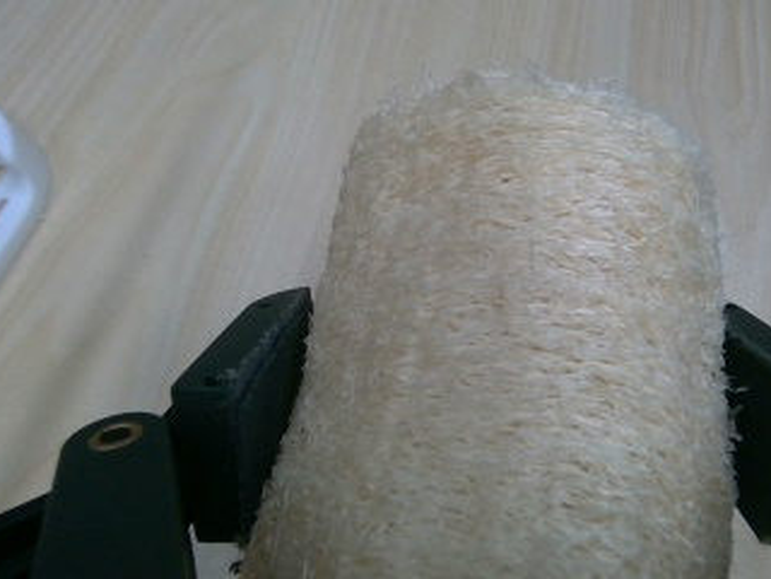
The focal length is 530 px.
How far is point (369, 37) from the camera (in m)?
0.191
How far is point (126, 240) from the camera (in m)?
0.153
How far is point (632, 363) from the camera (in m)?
0.063
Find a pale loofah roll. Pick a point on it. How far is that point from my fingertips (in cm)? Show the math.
Where the fingertips would meet: at (485, 324), depth ≈ 11.4 cm
Pale loofah roll: at (507, 452), depth ≈ 5.6 cm
Ahead = object depth − fingertip depth = 5.6 − 11.4 = -5.8 cm
Right of the fingertips ≈ -0.2 cm
Down from the fingertips ≈ 1.0 cm
Distance = √(ahead² + right² + down²) = √((-5.8)² + (-0.2)² + 1.0²) = 5.9 cm
